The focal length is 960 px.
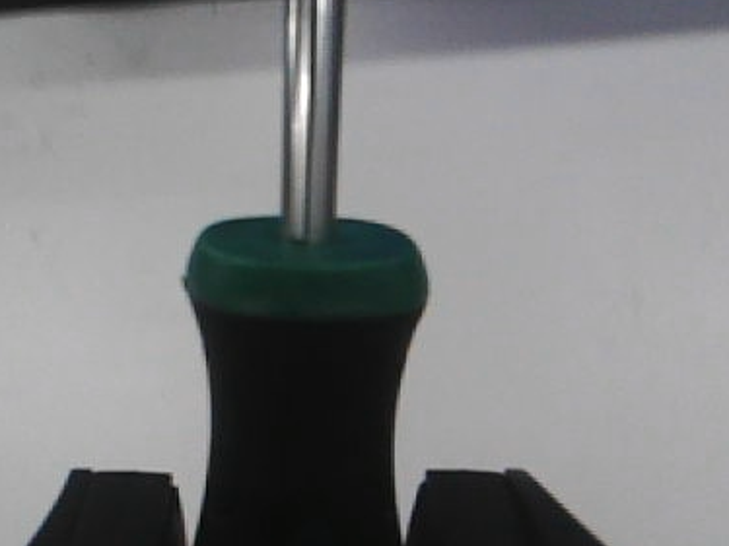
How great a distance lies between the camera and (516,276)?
1.619 feet

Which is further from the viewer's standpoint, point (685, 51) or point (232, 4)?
point (232, 4)

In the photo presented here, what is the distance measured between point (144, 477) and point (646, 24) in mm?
536

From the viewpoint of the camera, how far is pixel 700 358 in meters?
0.460

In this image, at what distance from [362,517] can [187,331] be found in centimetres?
40.2

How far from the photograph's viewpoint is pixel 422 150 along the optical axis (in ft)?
1.782

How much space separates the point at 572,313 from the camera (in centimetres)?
47.9

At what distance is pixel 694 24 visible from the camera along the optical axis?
57.2cm

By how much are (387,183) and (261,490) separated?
0.435m

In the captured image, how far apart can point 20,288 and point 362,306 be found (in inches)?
18.27

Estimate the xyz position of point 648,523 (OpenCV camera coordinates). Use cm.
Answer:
(12.0, 10.7, 42.1)

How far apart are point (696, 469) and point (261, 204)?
25.8cm

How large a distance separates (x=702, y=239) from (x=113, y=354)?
0.994 ft

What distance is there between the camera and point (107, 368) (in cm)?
48.5

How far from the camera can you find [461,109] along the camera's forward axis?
55.6 cm

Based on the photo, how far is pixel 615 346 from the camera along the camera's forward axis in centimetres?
46.7

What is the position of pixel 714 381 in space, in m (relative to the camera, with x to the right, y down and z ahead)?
(0.159, 0.050, 0.454)

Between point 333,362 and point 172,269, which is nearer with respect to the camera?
point 333,362

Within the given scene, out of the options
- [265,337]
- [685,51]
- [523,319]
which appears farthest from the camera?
[685,51]

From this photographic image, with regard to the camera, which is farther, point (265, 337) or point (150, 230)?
point (150, 230)

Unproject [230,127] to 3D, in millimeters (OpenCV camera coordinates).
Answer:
(-79, -86, 567)

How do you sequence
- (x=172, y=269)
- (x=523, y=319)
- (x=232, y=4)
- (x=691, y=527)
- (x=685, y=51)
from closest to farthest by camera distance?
(x=691, y=527)
(x=523, y=319)
(x=172, y=269)
(x=685, y=51)
(x=232, y=4)

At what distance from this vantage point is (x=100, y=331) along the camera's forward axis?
0.498 meters
